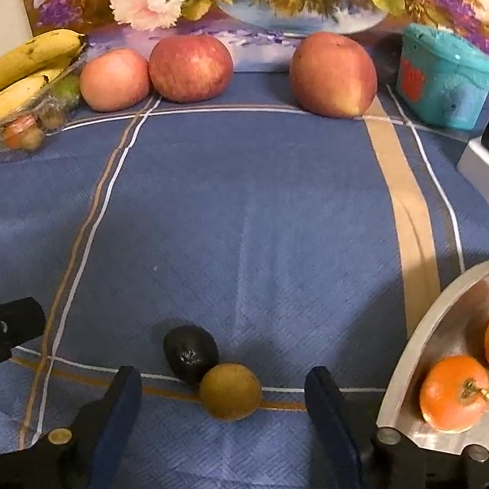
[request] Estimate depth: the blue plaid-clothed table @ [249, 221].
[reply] That's 19.2 centimeters.
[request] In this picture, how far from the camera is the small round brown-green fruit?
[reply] Its depth is about 13.1 centimeters.
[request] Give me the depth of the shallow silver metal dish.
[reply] Around 12.6 centimeters.
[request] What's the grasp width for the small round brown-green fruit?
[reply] Something like 2.6 centimeters.
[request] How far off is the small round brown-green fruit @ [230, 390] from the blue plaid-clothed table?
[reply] Somewhere around 10.3 centimeters.
